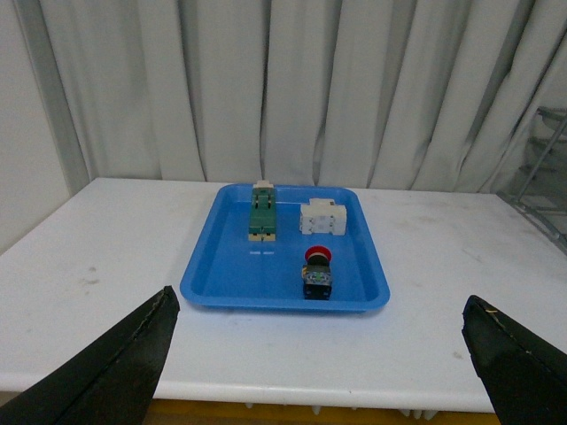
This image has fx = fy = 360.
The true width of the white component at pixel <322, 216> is 0.075 m.
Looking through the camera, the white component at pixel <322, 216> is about 0.589 m away.
